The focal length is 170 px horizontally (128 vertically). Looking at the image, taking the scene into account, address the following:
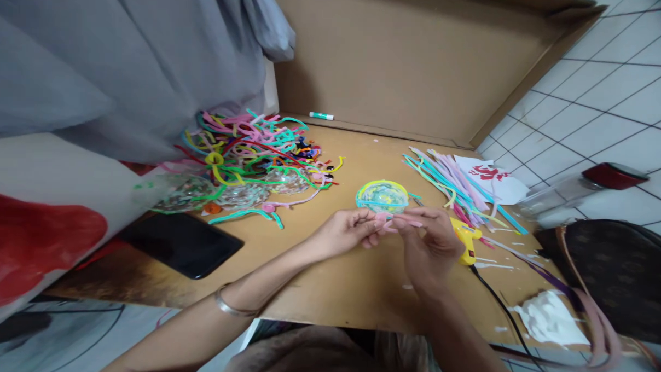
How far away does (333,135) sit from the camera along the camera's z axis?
26.18 inches

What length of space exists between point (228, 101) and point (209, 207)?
0.318m

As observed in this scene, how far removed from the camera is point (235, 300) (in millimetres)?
201

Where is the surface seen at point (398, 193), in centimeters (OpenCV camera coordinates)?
(12.8, 1.8, 30.5)

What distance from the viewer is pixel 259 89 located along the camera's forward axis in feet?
1.573

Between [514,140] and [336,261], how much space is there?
75.3cm

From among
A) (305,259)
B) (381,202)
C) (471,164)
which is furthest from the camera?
(471,164)

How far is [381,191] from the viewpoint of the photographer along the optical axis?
30.4 cm

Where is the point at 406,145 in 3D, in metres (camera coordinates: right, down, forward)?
(0.287, -0.199, 0.612)

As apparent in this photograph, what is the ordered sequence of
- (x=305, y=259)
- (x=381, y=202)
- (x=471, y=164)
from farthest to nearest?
(x=471, y=164)
(x=381, y=202)
(x=305, y=259)

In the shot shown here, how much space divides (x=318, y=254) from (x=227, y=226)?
226 mm

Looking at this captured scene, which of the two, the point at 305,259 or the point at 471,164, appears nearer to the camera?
the point at 305,259

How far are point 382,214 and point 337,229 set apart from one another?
0.073m

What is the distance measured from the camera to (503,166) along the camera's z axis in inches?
20.69

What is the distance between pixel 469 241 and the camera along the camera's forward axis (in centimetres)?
30.2

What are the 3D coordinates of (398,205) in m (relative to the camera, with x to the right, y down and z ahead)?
(0.127, 0.048, 0.300)

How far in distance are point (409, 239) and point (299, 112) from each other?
0.740 m

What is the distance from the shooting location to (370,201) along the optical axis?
309mm

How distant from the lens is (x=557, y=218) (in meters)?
0.345

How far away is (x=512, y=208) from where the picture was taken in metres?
0.408

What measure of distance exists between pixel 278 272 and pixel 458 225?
353mm

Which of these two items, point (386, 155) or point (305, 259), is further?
point (386, 155)
